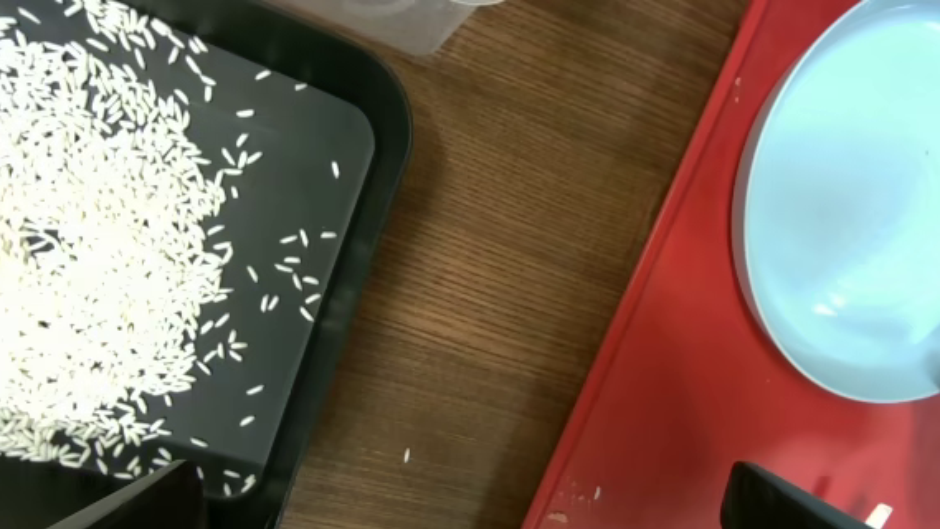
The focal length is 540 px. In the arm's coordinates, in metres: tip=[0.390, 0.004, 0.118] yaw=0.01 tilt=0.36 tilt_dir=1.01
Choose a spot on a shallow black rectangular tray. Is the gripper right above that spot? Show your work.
Shallow black rectangular tray: pixel (7, 496)
Spot straight below the gripper: (405, 334)
Offset right in the picture ≈ -0.142 m
Offset up in the picture ≈ -0.051 m
Picture right, in the arm's axes = (cos(yaw), sin(yaw)) = (cos(0.01), sin(0.01)) = (1.000, 0.010)
Picture up, in the arm's axes = (-sin(yaw), cos(yaw)) = (-0.010, 1.000)
Move = offset right × picture right + offset up × picture up = -0.142 × (1.000, 0.010) + (-0.051) × (-0.010, 1.000) = (-0.141, -0.052) m
Target = tip + move = (0.390, 0.004) + (-0.141, -0.052) = (0.249, -0.048) m
Length of the move = √((-0.141)² + (-0.052)²) = 0.150 m
Lined up (within 0.02 m)? 0.150 ≥ 0.02, so no
